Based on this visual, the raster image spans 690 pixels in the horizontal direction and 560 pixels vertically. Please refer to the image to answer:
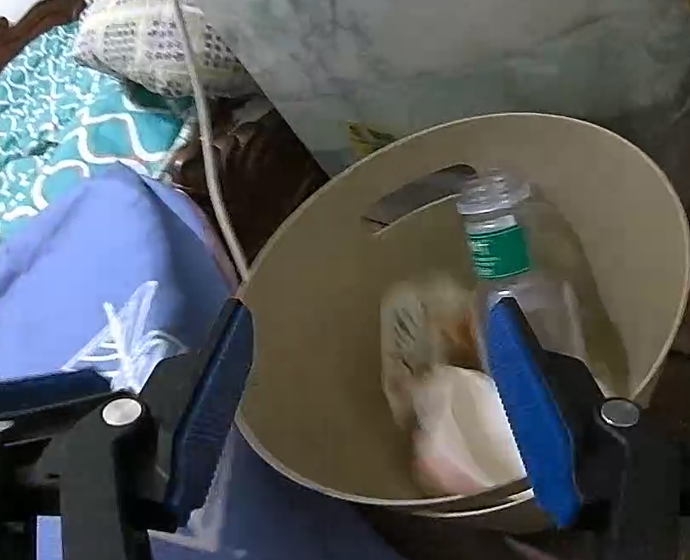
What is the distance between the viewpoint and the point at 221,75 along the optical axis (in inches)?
20.72

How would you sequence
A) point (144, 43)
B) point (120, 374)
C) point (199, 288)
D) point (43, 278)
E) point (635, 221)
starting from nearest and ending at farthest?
point (635, 221), point (120, 374), point (199, 288), point (43, 278), point (144, 43)

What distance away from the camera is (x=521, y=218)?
0.912ft

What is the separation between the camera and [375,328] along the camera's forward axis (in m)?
0.324

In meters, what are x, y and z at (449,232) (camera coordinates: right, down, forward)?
(0.064, -0.029, 0.315)

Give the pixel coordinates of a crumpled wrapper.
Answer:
(417, 322)

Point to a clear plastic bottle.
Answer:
(494, 246)

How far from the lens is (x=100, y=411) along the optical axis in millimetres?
78

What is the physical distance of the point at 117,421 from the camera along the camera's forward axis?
76 millimetres

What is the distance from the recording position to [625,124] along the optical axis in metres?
0.274

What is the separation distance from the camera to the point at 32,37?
1.836 m

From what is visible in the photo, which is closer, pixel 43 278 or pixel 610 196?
pixel 610 196

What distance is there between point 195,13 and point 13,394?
47.3 centimetres

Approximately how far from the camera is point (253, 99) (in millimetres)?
643

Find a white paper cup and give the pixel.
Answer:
[468,407]

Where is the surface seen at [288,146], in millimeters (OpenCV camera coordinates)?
(-68, -156, 599)

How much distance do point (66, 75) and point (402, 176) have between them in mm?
1726

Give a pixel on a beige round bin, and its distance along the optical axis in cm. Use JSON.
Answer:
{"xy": [621, 187], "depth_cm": 20.9}

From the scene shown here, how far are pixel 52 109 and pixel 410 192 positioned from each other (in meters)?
1.175

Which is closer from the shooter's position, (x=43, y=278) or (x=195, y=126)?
(x=43, y=278)

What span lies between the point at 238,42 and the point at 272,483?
37.0 cm
